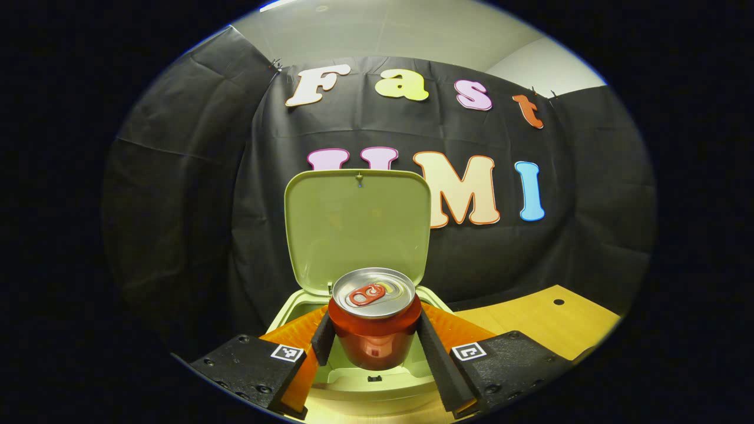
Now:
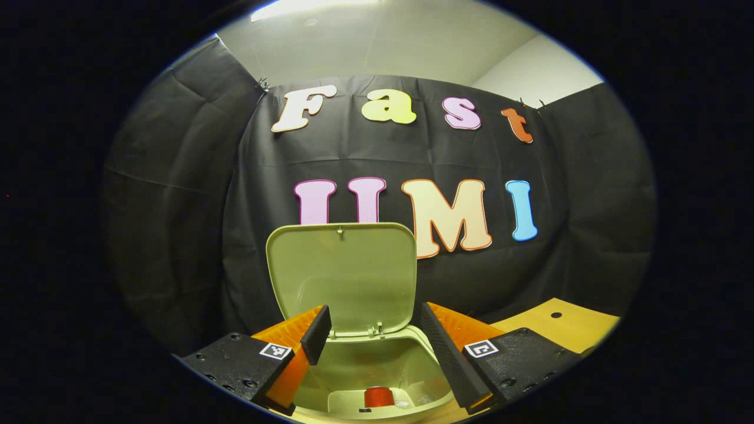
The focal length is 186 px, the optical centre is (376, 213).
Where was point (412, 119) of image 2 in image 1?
[425, 97]
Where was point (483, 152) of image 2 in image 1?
[493, 132]
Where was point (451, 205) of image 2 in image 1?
[461, 178]
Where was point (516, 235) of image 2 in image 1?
[523, 214]
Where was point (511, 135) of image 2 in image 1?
[521, 119]
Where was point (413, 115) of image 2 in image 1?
[426, 93]
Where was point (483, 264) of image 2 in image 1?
[490, 241]
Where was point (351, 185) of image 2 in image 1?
[364, 153]
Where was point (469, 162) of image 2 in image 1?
[479, 139]
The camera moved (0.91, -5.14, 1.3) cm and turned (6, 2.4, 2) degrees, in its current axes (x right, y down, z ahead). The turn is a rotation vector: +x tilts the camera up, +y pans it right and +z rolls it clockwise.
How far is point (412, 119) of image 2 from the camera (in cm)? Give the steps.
Match in image 1: (425, 97)
Lens distortion: too large to triangulate
Depth ≈ 65.0 cm
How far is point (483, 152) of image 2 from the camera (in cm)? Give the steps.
Match in image 1: (493, 132)
Lens distortion: too large to triangulate
Depth ≈ 63.7 cm
